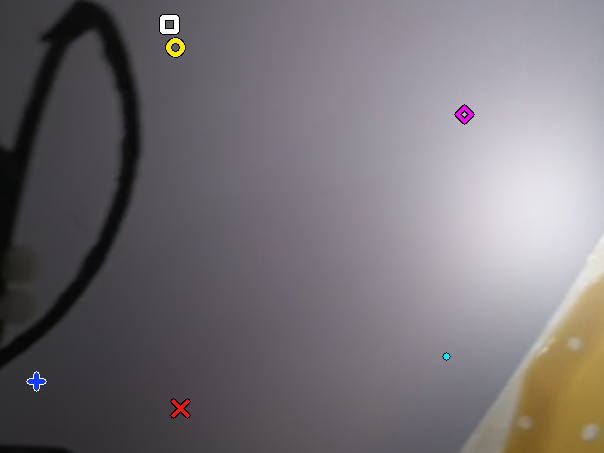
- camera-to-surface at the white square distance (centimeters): 59.5
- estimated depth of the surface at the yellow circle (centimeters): 59.7
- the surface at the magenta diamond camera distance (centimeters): 64.4
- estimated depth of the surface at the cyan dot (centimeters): 65.9
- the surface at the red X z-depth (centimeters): 62.1
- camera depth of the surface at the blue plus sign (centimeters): 59.8
